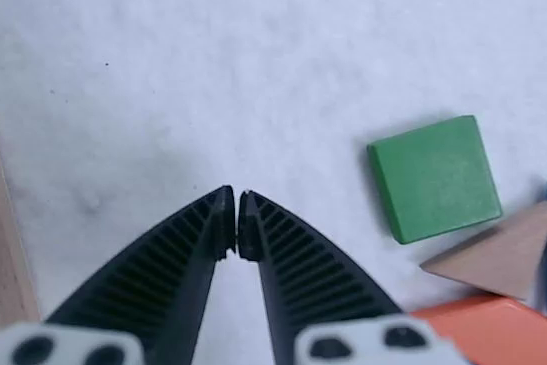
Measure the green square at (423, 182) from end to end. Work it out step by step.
True span: about 3.8 cm
Edge pixels: (380, 195), (488, 164)
Span in the image = sqrt((488 - 380)^2 + (195 - 164)^2) = 112 px
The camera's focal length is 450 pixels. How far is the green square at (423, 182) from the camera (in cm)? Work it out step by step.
Depth = focal length * true span / span in the image = 450 * 3.8 / 112 = 15.3 cm
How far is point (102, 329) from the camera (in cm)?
8.2
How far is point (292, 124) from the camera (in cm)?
17.0
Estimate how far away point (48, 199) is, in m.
0.175
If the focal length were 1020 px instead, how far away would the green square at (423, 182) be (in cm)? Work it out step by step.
Depth = focal length * true span / span in the image = 1020 * 3.8 / 112 = 34.6 cm
